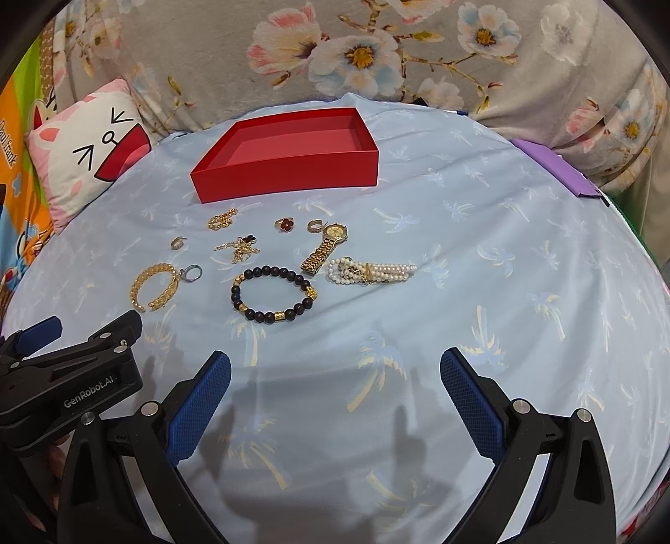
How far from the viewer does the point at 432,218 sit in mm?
267

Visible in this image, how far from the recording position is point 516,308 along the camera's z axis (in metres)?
0.18

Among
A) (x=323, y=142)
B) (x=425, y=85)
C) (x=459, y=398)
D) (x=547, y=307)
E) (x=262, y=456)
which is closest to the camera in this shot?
(x=459, y=398)

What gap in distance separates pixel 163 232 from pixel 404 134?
439 mm

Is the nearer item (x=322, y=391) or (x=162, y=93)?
(x=322, y=391)

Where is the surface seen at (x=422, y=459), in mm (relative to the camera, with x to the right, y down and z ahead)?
(51, 105, 121)

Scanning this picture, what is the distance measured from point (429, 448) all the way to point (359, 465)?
0.04m

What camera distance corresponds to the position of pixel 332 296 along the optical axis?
203 millimetres

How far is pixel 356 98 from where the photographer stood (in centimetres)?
49.1

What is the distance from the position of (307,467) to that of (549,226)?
1.276ft

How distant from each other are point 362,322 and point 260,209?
0.19 meters

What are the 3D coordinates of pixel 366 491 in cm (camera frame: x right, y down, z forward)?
(1.7, 11.9, 11.0)

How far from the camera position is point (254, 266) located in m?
0.23

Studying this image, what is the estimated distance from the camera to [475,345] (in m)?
0.17

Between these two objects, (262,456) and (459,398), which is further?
(262,456)

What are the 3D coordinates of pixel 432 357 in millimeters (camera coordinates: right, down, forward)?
(66, 52, 165)

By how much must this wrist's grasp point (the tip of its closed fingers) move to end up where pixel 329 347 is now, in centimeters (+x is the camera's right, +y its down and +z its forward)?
(-0.6, 0.9, 4.5)

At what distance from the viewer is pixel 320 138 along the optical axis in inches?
16.84

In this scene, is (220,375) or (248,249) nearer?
(220,375)

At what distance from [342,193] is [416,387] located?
23.4 centimetres

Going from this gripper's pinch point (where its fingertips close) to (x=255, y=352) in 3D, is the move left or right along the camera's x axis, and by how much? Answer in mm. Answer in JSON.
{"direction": "left", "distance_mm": 59}

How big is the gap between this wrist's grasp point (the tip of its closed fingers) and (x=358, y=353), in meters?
0.04

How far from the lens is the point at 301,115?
427mm

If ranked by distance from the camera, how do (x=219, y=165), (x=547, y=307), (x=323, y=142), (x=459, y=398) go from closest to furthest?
(x=459, y=398) → (x=547, y=307) → (x=219, y=165) → (x=323, y=142)

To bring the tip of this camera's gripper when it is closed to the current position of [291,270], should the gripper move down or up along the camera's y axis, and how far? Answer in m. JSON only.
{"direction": "up", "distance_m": 0.046}

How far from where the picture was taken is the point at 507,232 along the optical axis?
9.75 inches

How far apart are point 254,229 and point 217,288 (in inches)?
3.28
